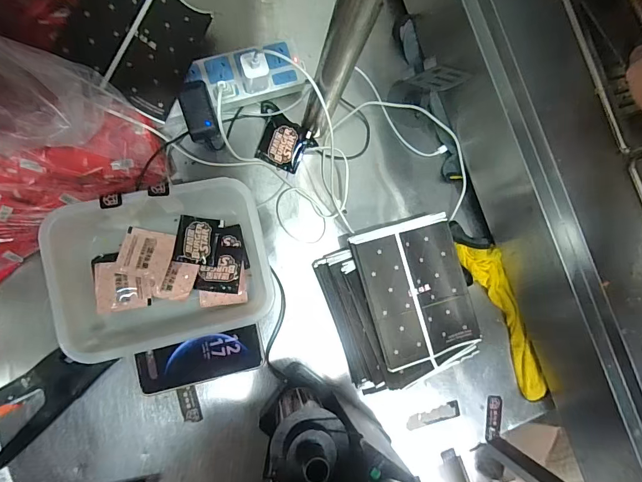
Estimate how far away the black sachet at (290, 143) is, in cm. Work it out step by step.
Opposite edges: (268, 120), (317, 145)
Real size ≈ 8.0 cm
Size in pixels = sqrt((317 - 268)^2 + (145 - 120)^2) = 55 px
Focal length ≈ 370 px
Depth = focal length * real size / size in pixels = 370 * 8.0 / 55 = 53.8 cm
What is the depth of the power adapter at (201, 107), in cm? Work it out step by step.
Opposite edges: (189, 81), (207, 142)
Real size ≈ 8.3 cm
Size in pixels = sqrt((207 - 189)^2 + (142 - 81)^2) = 64 px
Depth = focal length * real size / size in pixels = 370 * 8.3 / 64 = 48.0 cm
